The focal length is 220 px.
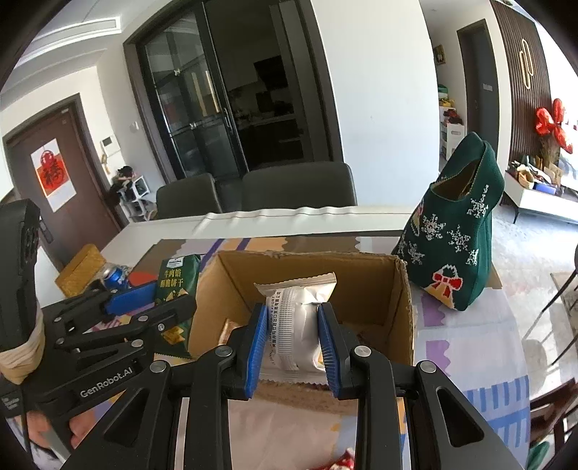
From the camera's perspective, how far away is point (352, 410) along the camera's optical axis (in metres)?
0.22

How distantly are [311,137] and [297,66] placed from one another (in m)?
0.53

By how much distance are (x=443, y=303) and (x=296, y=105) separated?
4.898 ft

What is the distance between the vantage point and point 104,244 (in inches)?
68.71

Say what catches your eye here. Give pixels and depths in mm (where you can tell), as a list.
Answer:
- white snack packet (297,325): 109 mm
- green packet (177,285): 160 mm
- woven yellow box (77,271)

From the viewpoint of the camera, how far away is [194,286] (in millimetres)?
159

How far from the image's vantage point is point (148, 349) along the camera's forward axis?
86 mm

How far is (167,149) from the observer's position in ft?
5.28

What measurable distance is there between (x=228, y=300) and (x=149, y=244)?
1.983 ft

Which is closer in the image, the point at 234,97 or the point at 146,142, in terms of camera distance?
the point at 146,142

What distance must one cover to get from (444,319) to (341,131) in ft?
3.76

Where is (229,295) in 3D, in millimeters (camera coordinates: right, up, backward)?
(-92, -68, -312)

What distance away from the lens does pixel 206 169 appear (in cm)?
169.5

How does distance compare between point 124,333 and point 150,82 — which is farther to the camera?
point 150,82

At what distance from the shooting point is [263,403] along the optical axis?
0.25m

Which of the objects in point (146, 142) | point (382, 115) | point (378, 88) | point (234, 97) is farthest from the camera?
point (234, 97)

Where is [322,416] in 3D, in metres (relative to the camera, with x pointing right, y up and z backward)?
(0.038, -0.217, -0.227)

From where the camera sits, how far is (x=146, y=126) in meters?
1.39
